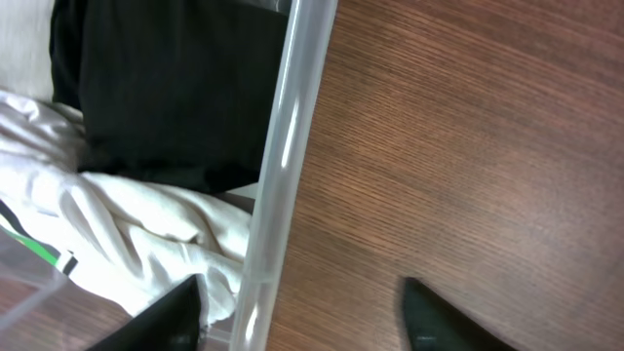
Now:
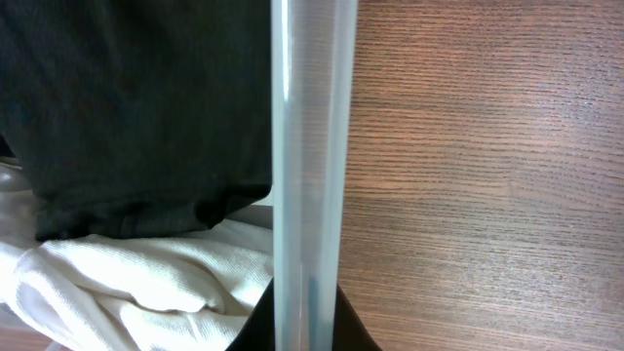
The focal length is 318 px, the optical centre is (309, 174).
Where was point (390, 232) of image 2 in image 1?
[364, 279]
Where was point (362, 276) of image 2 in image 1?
[328, 310]
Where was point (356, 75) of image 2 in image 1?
[379, 148]
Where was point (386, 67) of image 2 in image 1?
[403, 150]
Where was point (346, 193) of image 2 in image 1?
[340, 235]
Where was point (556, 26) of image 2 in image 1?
[532, 165]
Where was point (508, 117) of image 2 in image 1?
[482, 219]
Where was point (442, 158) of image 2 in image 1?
[423, 233]
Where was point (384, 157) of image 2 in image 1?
[379, 217]
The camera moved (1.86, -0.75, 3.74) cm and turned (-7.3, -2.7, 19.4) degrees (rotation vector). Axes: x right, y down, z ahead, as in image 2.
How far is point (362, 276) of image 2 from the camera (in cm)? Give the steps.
Same point in image 1: (328, 310)
Lens distortion: small
Without the rotation = (328, 310) rotated by (7.3, 2.7, -19.4) degrees = (378, 250)
Disparity in y = 250 − 276 = -26 px
Pixels from centre = 250 − 174 = 76 px
Depth = (focal length × move down − pixels from centre × move ahead) ÷ disparity = (318 × (-0.75) − 76 × 3.74) ÷ (-26) = (-238.5 − 284.24) ÷ (-26) = -522.74 ÷ (-26) = 20.1 cm
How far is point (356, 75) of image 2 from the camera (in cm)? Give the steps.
Same point in image 1: (379, 148)
Lens distortion: small
Without the rotation = (379, 148) rotated by (7.3, 2.7, -19.4) degrees = (376, 81)
Disparity in x = 376 − 356 = 20 px
Pixels from centre = 376 − 309 = 67 px
Depth = (focal length × move right − pixels from centre × move ahead) ÷ disparity = (318 × 1.86 − 67 × 3.74) ÷ 20 = (591.48 − 250.58) ÷ 20 = 340.9 ÷ 20 = 17.0 cm
